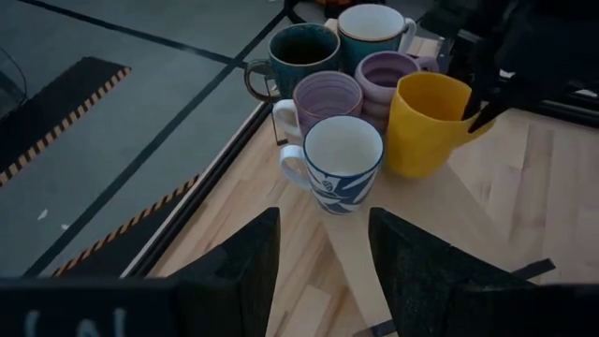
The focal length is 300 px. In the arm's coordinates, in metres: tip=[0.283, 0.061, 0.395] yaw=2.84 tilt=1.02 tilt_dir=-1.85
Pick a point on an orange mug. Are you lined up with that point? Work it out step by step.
Orange mug: at (426, 122)
Spot straight below the gripper: below the picture
Error right in the picture ≈ 0.107 m
Error up in the picture ≈ 0.171 m
Picture right, in the arm's axes = (cos(yaw), sin(yaw)) = (cos(2.84), sin(2.84)) = (-0.955, 0.297)
Picture up, in the arm's axes = (-sin(yaw), cos(yaw)) = (-0.297, -0.955)
Move = error right × picture right + error up × picture up = 0.107 × (-0.955, 0.297) + 0.171 × (-0.297, -0.955) = (-0.153, -0.132) m
New position = tip + move = (0.283, 0.061) + (-0.153, -0.132) = (0.130, -0.071) m
Distance to move = √((-0.153)² + (-0.132)²) = 0.202 m
Lined up (within 0.02 m)? 0.202 ≥ 0.02, so no
